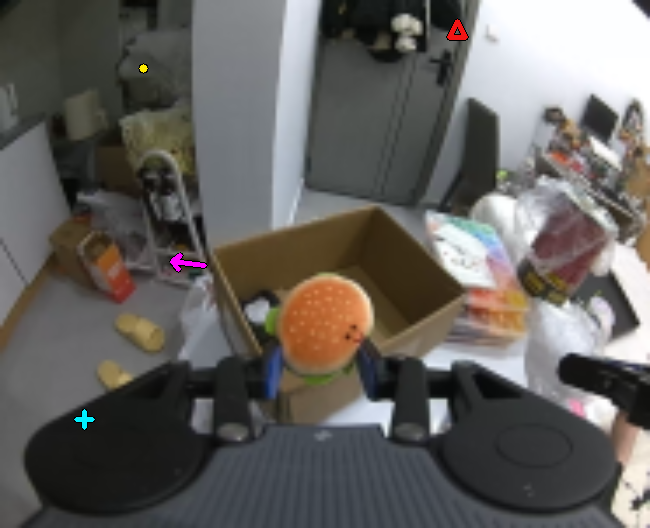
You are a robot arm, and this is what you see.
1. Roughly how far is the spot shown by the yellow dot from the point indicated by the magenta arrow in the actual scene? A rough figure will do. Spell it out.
eight hundred eight millimetres
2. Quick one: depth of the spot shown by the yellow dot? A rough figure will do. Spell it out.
seven hundred forty-six millimetres
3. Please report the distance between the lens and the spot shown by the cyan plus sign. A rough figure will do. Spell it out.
fifty millimetres
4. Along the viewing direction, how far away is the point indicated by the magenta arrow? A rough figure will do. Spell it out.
one thousand one hundred ninety-three millimetres
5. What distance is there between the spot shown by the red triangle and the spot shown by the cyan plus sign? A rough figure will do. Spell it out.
one thousand eight hundred forty-seven millimetres
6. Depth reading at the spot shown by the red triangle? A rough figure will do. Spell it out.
one thousand eighty-five millimetres
